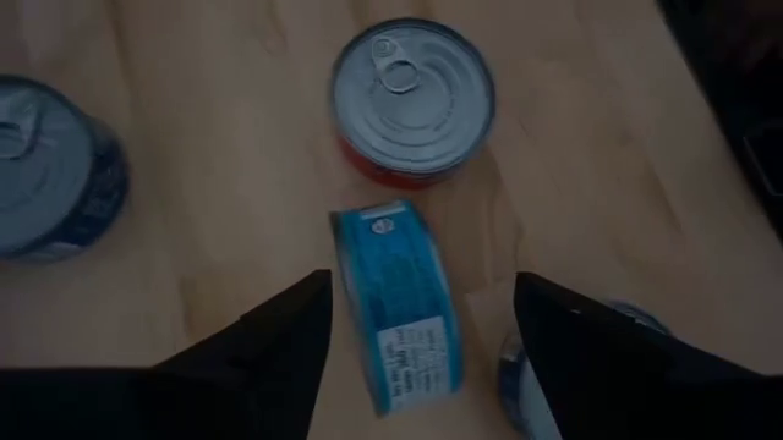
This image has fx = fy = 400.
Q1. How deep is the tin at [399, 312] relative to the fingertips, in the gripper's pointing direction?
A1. 0.7 inches.

